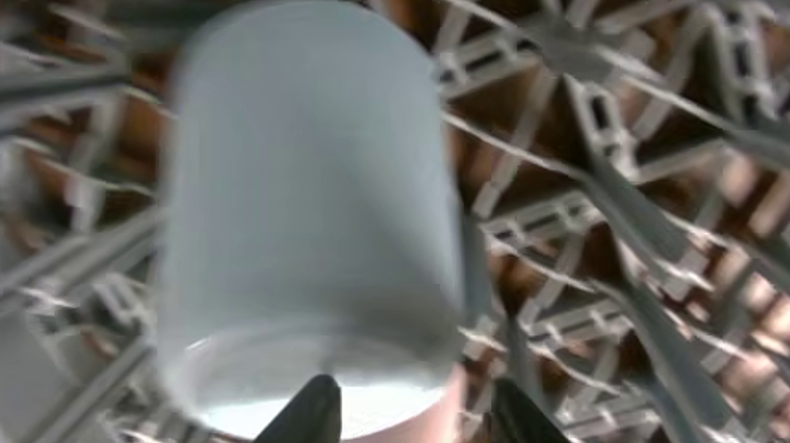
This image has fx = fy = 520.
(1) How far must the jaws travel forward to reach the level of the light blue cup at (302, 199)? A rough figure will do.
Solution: 1 in in the pointing direction.
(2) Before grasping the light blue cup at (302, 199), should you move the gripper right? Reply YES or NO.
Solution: NO
